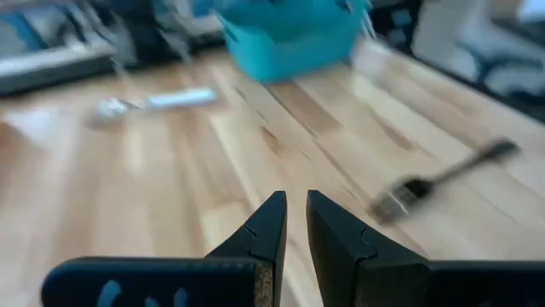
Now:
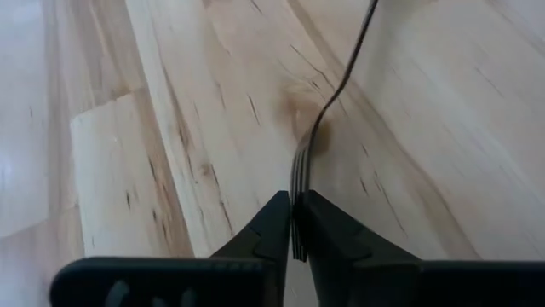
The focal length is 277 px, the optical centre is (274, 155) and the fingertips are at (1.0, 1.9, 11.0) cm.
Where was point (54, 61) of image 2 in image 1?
[183, 181]
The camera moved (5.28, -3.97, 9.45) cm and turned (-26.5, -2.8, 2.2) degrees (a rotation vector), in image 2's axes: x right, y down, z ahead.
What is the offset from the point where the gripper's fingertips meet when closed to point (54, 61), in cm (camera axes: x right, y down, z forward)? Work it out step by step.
In image 1: (183, 181)
Lens distortion: small
Corrected for the turn = (183, 181) rotated by (26.5, 2.8, -2.2) degrees = (191, 52)
Shift in x = 191 - 54 = 137 px
Pixels from centre = 191 - 274 = -83 px
Depth = (focal length * move right - pixels from centre * move ahead) / shift = (277 * 5.28 - (-83) * 9.45) / 137 = (1462.56 - (-784.35)) / 137 = 2246.91 / 137 = 16.4 cm
Right of the camera ≈ -13.2 cm
Down from the camera ≈ -5.6 cm
From the fingertips = (right, down, depth) - fingertips = (-13.2, -5.6, 16.4) - (1.0, 1.9, 11.0) = (-14.2, -7.5, 5.4) cm
Would the fingertips close on that exact spot? no
